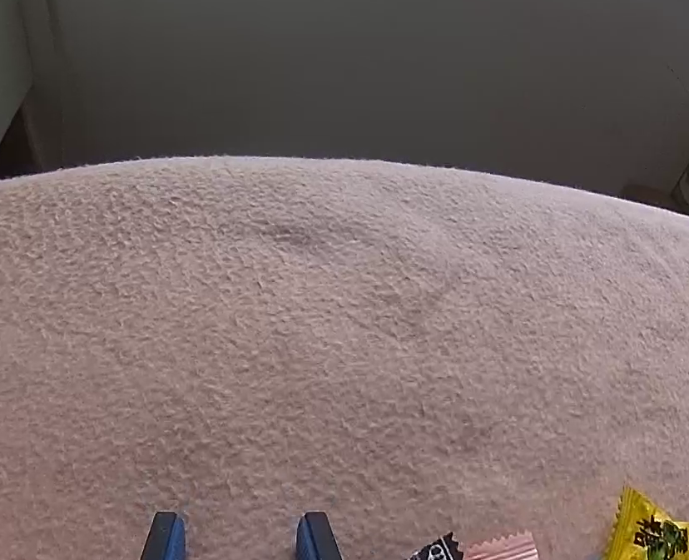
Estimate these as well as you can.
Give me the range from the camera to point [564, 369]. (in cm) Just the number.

17.0

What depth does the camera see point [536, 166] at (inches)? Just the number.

31.6

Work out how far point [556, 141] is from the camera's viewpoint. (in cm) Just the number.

76.7

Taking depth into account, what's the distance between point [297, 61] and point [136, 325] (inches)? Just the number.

21.0

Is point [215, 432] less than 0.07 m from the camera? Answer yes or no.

no

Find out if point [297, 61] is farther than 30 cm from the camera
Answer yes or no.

yes

